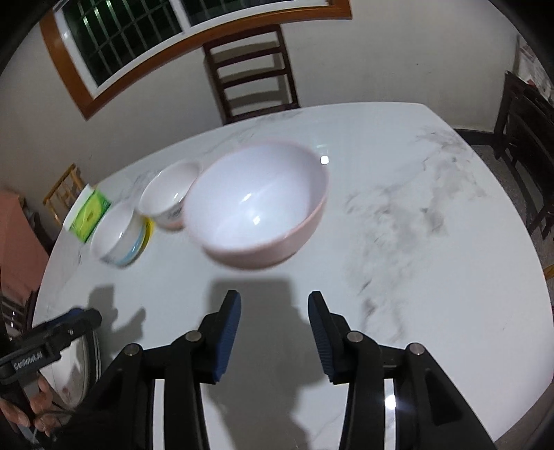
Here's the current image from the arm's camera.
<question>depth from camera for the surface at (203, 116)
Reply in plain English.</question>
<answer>It's roughly 94.7 cm from the lens.</answer>
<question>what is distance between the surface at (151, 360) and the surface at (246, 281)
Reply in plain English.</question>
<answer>Best guess: 17.7 cm.</answer>
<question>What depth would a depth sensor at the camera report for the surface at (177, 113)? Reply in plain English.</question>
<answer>90.1 cm.</answer>
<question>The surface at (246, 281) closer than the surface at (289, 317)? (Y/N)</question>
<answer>N</answer>
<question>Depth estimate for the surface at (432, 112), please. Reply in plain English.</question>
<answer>The depth is 35.5 cm.</answer>
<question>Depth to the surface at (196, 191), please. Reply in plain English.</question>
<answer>Estimated at 22.6 cm.</answer>
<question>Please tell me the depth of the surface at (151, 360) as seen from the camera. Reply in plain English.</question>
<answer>I'd say 6.1 cm.</answer>
